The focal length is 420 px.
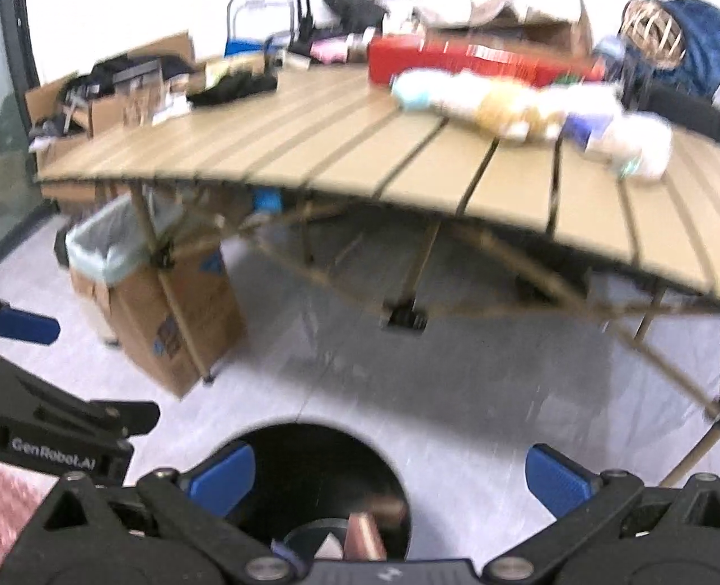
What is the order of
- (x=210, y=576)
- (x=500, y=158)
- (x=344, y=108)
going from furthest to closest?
(x=344, y=108) > (x=500, y=158) > (x=210, y=576)

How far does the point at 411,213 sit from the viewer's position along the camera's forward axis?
0.278 meters

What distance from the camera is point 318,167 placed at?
33.2 centimetres

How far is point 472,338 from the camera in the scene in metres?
0.854

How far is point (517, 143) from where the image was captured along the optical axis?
378mm

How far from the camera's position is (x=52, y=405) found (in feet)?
0.400

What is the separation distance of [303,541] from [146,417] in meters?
0.466

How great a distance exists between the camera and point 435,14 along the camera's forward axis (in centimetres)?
83.5

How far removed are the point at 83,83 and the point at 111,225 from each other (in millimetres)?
1087

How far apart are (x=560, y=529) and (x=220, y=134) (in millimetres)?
492

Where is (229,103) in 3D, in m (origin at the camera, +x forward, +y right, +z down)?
(0.574, -0.203, -0.294)

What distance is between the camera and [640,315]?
1.059ft

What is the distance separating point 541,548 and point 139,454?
0.813m

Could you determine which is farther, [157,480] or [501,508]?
[501,508]

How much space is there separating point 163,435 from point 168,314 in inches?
9.34

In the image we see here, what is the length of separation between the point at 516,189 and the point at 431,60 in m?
0.340

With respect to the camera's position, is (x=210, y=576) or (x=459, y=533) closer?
(x=210, y=576)

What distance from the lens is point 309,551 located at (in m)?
0.522

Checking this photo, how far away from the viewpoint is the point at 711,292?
0.198 m

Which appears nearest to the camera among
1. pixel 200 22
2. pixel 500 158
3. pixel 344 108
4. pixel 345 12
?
pixel 500 158

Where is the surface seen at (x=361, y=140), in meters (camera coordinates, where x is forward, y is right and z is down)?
(0.380, -0.001, -0.146)

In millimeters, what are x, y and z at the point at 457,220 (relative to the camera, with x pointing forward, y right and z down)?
(264, 62, -48)
